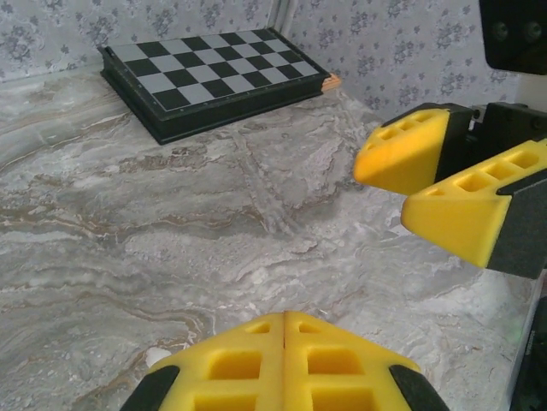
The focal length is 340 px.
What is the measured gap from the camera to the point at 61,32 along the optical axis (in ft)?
1.600

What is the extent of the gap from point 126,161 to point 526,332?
1.877 ft

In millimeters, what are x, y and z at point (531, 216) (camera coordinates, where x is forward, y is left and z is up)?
(132, -101, -4)

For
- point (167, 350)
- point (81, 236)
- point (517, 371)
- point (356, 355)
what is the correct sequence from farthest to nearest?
1. point (517, 371)
2. point (81, 236)
3. point (167, 350)
4. point (356, 355)

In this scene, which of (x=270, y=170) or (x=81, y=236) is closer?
(x=81, y=236)

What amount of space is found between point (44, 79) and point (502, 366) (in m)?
0.719

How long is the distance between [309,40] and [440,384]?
0.741 meters

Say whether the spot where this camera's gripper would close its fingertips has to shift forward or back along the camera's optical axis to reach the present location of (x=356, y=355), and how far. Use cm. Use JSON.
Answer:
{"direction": "back", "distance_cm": 2.5}

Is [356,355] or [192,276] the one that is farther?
[192,276]

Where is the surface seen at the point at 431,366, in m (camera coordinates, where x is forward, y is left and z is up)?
(0.374, -0.173, -0.181)

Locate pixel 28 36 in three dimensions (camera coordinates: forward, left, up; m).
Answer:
(0.461, 0.346, 0.235)

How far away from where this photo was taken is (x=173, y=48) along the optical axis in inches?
21.54

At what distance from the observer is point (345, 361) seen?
0.071m

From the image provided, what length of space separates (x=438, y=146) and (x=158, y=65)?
0.450 m

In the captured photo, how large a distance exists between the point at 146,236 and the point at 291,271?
170 mm

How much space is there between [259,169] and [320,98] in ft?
0.839

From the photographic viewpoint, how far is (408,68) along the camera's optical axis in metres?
0.682

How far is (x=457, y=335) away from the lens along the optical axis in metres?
0.410

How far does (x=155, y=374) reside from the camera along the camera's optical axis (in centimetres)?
6.1

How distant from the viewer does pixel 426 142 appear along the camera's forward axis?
0.639 feet

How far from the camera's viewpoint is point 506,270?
14.4 cm

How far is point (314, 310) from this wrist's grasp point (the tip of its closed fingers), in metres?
0.299

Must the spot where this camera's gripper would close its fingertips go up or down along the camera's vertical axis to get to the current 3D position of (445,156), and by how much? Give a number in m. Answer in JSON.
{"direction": "up", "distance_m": 0.065}

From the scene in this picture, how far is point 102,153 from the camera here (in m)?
0.426

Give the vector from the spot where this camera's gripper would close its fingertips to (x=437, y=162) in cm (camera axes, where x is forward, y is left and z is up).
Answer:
(11.0, -9.6, 6.2)

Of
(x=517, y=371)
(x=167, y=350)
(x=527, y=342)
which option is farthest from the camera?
(x=527, y=342)
